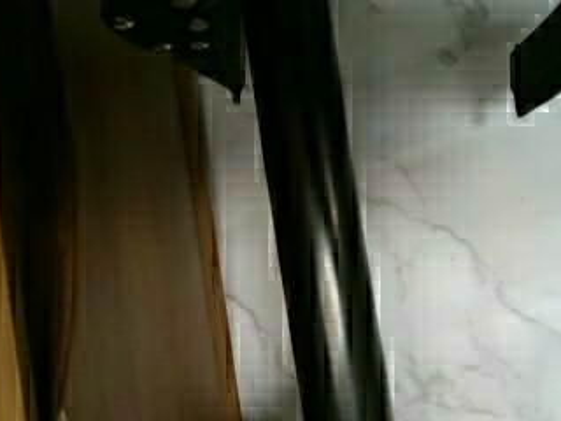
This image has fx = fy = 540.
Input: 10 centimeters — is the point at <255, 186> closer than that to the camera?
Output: nope
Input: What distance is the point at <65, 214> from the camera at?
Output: about 11.2 centimeters
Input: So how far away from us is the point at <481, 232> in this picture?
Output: about 19.8 centimeters
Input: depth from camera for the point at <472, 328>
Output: about 20.0 centimeters
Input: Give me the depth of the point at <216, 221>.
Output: about 21.6 centimeters
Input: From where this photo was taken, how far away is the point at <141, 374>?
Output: about 13.8 centimeters
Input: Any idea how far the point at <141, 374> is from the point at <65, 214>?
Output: about 4.9 centimeters
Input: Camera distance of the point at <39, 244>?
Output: about 10.2 centimeters
